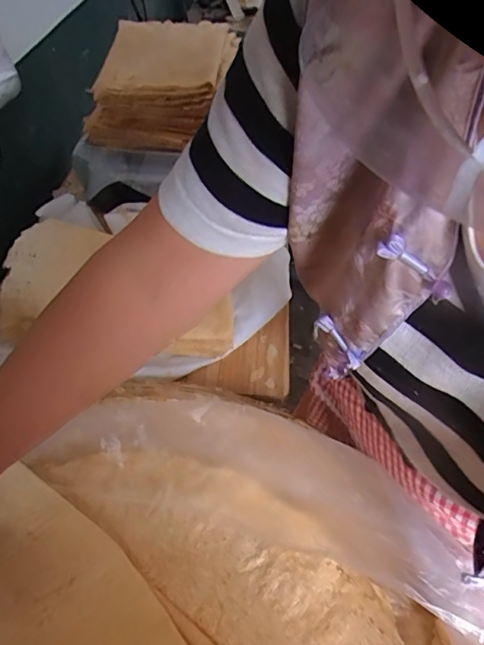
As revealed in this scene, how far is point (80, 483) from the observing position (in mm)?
529

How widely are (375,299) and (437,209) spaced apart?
64mm

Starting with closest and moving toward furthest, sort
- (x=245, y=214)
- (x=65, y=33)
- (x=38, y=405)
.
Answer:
(x=245, y=214) < (x=38, y=405) < (x=65, y=33)

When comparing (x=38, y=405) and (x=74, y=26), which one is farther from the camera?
(x=74, y=26)

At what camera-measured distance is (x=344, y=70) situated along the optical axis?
0.753 feet

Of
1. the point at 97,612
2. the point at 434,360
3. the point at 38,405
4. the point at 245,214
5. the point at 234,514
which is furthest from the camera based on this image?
the point at 234,514

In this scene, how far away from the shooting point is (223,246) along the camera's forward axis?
0.309m

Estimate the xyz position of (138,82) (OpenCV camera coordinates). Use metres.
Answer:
(-0.157, -0.365, 0.713)

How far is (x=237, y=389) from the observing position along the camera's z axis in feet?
1.967

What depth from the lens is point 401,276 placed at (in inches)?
10.02

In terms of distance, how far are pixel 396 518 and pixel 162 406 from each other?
0.982 feet

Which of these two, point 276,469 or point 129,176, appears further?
point 129,176

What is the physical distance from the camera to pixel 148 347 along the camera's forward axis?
362 mm

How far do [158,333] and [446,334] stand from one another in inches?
8.02

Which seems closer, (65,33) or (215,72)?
(215,72)

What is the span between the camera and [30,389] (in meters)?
0.342

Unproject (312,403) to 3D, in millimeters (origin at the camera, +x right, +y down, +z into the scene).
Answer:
(110, 127, 735)

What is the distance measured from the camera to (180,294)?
13.94 inches

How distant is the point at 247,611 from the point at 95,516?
0.188 metres

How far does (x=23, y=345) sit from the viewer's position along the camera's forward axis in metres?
0.350

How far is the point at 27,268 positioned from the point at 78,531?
0.328 meters

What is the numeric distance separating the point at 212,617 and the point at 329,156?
431 mm

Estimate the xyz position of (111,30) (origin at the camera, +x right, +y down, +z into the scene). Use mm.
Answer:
(-365, -818, 1312)
